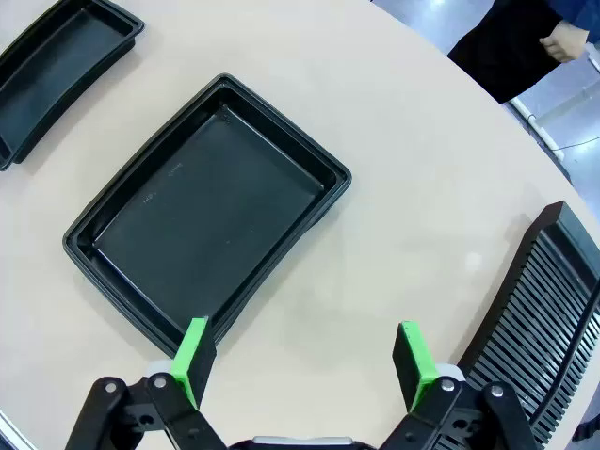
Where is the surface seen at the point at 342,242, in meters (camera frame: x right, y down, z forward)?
(0.035, 0.014, 0.274)

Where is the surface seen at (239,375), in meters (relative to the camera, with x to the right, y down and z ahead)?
(-0.047, 0.117, 0.242)

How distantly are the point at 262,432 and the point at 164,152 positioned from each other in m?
0.24

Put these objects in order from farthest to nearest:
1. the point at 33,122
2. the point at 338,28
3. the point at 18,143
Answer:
the point at 338,28
the point at 33,122
the point at 18,143

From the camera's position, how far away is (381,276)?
0.27 m

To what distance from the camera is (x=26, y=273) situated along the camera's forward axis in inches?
8.86

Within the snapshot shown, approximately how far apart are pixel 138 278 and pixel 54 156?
0.476 ft

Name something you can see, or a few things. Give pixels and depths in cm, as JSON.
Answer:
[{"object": "rack", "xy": [544, 320], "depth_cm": 26.8}]

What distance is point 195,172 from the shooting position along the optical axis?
0.861 feet

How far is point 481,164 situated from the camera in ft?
1.02

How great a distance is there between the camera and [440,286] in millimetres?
281

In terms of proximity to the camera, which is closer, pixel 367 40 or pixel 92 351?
pixel 92 351

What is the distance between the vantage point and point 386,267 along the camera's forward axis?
0.28 metres

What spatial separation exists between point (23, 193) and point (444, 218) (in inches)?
15.55

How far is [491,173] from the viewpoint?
0.31 m

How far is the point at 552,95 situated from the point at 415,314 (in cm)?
204.5

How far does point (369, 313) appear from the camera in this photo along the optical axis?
0.27m
